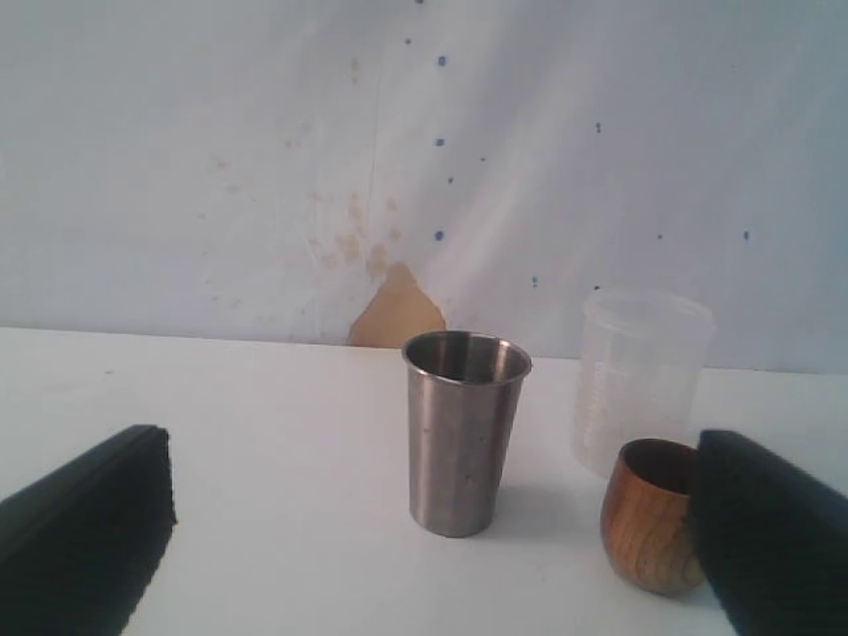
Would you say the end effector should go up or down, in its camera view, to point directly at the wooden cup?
Shift down.
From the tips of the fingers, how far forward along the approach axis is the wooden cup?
Around 0.216 m forward.
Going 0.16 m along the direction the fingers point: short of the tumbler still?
Yes.
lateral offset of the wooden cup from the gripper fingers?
Roughly 0.134 m right.
